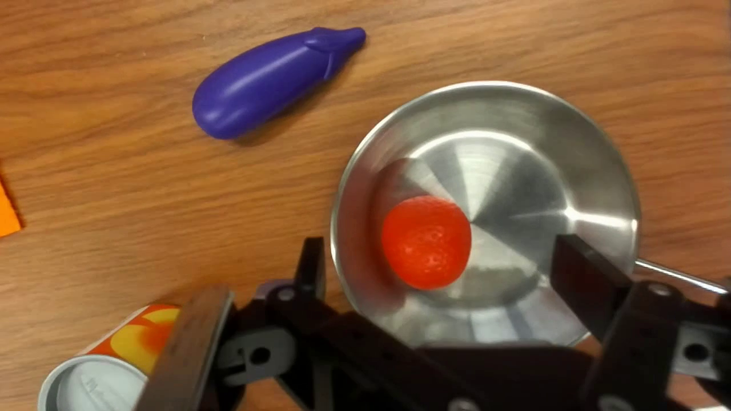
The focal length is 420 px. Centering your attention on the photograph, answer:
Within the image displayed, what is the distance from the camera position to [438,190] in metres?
0.222

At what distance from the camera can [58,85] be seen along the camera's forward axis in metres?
0.226

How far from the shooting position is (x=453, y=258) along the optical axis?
0.676ft

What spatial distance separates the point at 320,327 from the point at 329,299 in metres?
0.149

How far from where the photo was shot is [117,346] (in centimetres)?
19.5

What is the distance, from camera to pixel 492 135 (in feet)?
0.696

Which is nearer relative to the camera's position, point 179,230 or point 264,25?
point 264,25

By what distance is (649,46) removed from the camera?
0.661 ft

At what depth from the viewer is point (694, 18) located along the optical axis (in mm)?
197

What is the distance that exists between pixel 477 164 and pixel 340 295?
0.346ft

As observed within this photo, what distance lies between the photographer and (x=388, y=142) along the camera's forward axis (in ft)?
0.676

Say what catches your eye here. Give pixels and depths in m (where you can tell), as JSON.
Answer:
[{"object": "purple eggplant", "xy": [262, 85], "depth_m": 0.194}, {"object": "wire handle", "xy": [679, 276]}, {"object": "silver plate", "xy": [509, 182], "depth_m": 0.217}]

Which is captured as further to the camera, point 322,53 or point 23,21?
point 23,21

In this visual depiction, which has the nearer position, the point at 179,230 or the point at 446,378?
the point at 446,378

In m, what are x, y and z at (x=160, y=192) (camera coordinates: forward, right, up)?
(0.233, -0.115, 0.008)

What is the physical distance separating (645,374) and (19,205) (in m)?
0.300

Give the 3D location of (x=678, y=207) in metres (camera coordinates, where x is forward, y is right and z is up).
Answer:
(0.217, 0.161, 0.000)

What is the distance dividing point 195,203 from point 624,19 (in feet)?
0.780
